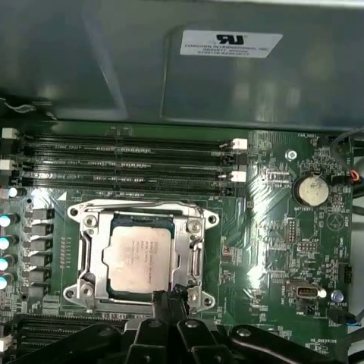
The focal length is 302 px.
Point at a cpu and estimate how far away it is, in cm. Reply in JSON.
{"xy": [139, 258], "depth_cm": 20.0}
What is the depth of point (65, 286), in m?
0.21
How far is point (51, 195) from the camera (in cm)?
21.0
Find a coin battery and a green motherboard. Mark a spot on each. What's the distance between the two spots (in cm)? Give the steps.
Coin battery: at (309, 190), depth ≈ 20.2 cm
Green motherboard: at (271, 243), depth ≈ 20.7 cm
Offset in the image plane ≈ 4.4 cm
Depth offset = 20.7 − 20.2 = 0.5 cm
Distance = √(offset in the image plane² + depth offset²) = √(4.4² + 0.5²) = 4.4 cm
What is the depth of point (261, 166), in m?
0.21
